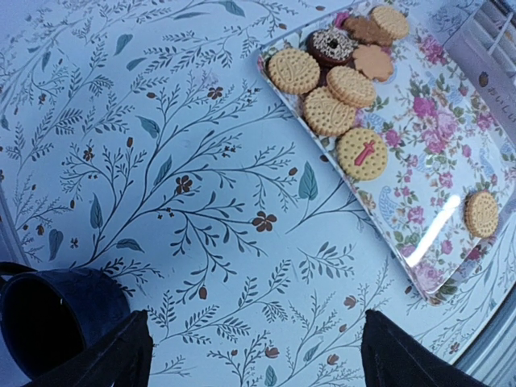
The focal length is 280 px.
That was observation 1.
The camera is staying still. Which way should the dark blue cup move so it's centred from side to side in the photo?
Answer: right
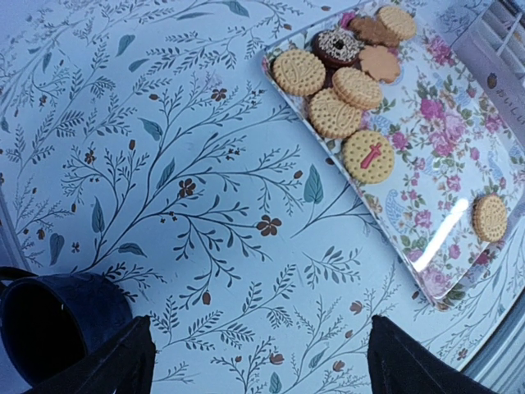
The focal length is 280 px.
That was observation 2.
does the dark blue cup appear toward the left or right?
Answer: left
